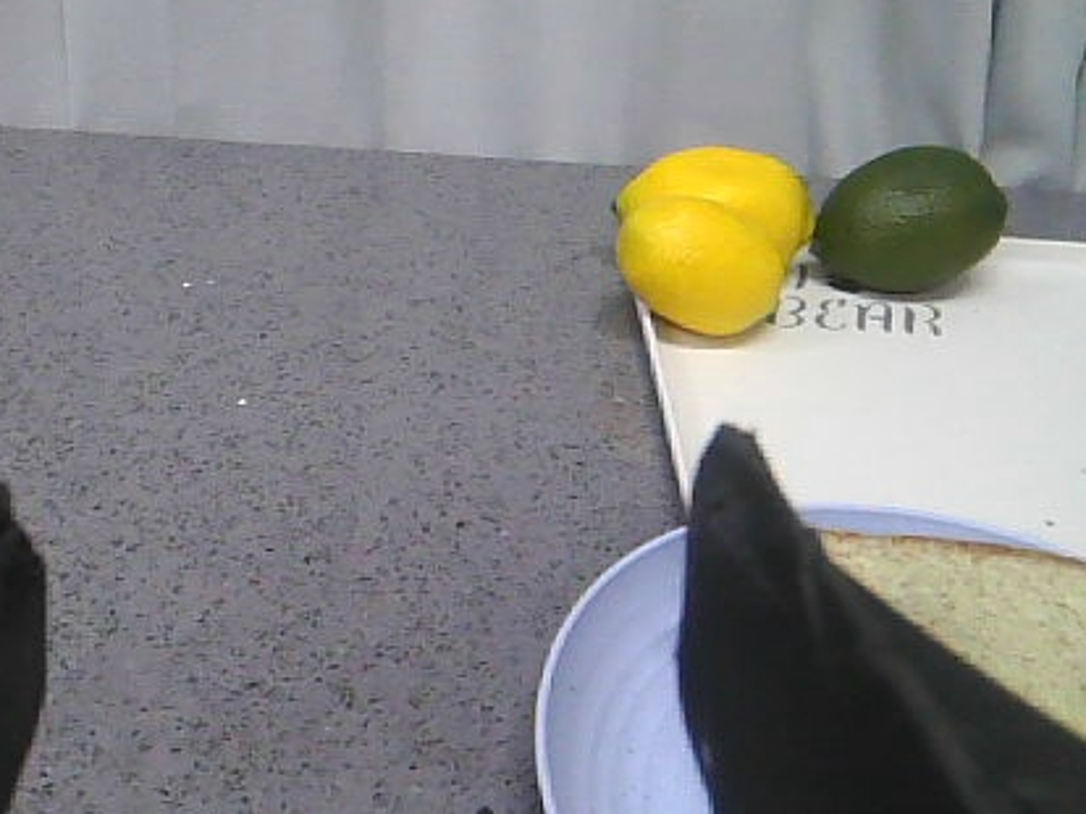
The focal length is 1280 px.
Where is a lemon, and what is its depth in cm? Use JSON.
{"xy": [699, 263], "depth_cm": 54.4}
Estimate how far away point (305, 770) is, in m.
0.358
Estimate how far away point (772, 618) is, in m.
0.097
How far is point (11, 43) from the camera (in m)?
0.740
